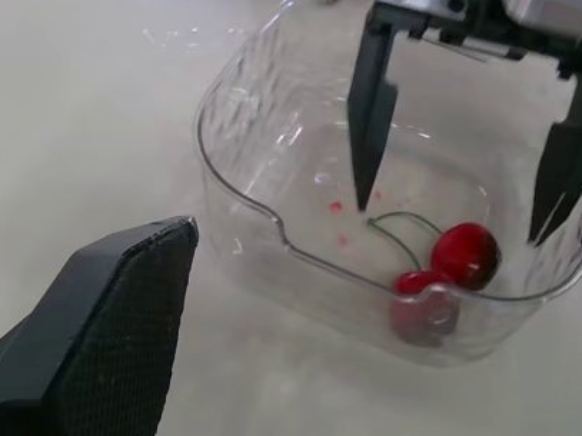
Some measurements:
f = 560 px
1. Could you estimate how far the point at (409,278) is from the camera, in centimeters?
24.3 cm
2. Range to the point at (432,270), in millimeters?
253 mm
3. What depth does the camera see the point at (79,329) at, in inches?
2.5 in
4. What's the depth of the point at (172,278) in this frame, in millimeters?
90 mm
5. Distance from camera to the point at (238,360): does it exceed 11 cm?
yep
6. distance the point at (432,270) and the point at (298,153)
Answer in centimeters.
9.6 cm
